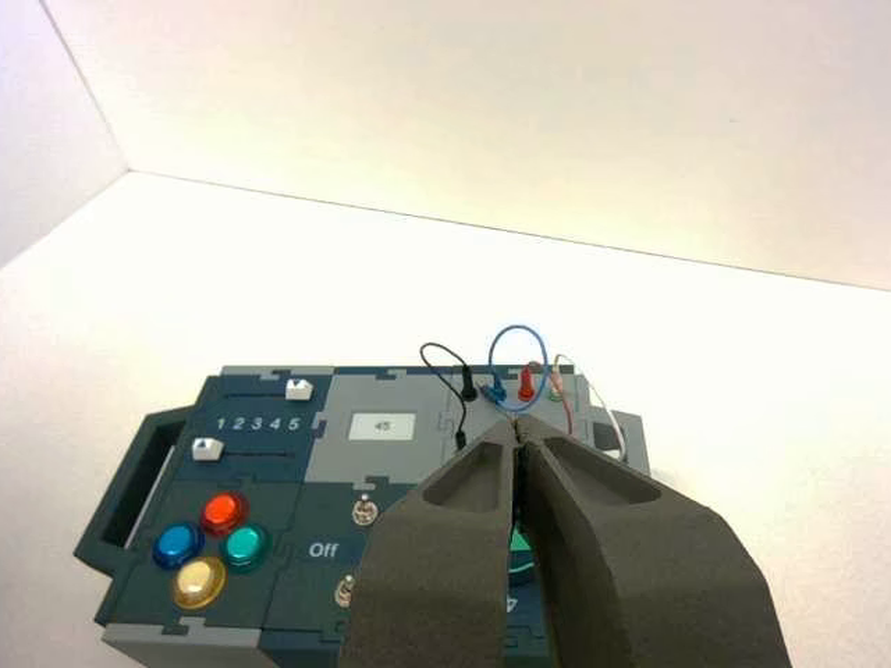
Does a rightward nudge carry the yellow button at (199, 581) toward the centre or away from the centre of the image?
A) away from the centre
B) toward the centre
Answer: B)
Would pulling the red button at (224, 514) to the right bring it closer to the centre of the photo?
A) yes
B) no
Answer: A)
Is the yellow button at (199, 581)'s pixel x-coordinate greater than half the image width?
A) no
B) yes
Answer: A)
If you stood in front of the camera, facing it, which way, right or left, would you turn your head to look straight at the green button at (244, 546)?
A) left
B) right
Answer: B)
